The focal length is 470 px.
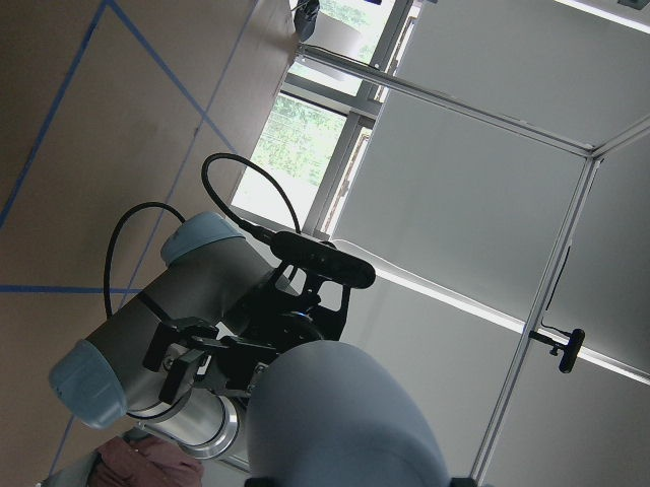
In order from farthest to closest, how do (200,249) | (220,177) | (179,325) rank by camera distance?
1. (220,177)
2. (200,249)
3. (179,325)

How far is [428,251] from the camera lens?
233.8 centimetres

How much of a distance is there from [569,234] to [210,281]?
44.66 inches

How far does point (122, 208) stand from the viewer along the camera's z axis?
32.53 inches

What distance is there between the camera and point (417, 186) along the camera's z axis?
235.9 cm

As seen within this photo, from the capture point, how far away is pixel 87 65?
1.999 feet

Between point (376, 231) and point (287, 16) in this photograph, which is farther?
point (376, 231)

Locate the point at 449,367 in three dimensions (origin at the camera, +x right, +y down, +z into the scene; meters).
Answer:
(0.594, 0.586, 2.254)

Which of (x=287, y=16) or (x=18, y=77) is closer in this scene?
(x=18, y=77)

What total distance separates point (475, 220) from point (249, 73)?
5.044 ft

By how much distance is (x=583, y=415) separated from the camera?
7.269 feet

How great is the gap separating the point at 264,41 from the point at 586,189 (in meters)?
0.943

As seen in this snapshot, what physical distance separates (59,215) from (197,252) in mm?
332

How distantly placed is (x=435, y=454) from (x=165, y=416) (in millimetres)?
393

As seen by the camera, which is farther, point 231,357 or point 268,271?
point 268,271

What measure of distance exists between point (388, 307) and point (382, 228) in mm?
396

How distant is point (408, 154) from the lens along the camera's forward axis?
2.369 meters

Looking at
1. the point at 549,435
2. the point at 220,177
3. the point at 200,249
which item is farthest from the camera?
the point at 549,435

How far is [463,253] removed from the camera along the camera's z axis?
2318 millimetres

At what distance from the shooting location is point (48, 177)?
24.46 inches

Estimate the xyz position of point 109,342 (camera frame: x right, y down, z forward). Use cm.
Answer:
(-19.3, 8.7, 42.1)

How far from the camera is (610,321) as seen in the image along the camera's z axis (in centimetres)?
228.6

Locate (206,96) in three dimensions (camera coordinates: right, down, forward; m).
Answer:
(-0.242, -0.305, 0.966)
